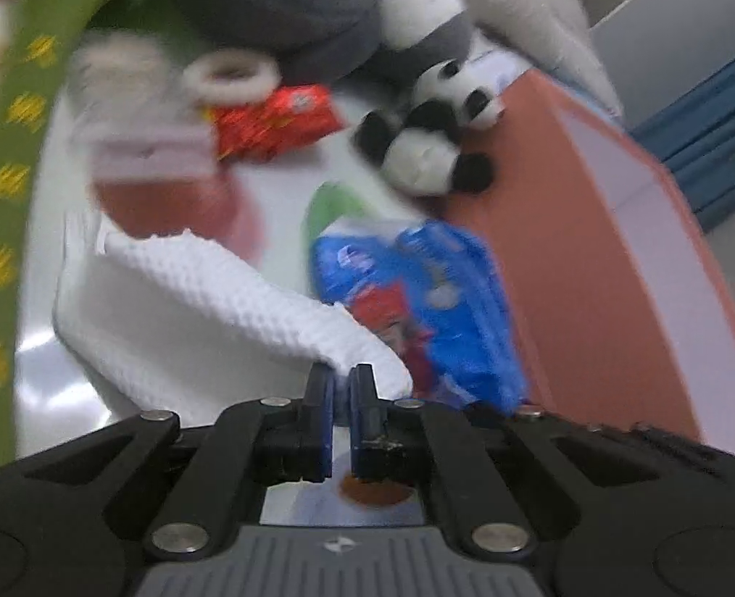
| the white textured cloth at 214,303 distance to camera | 160 mm |
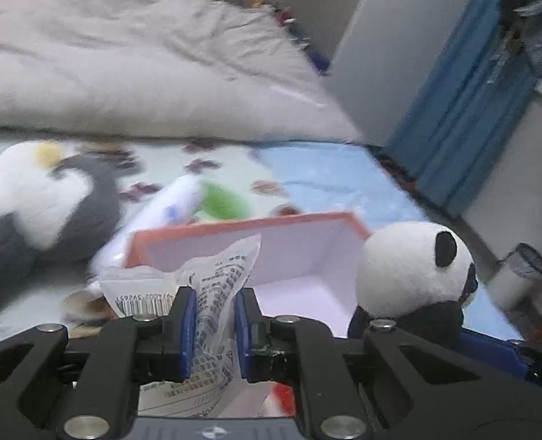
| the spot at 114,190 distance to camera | 464 mm |
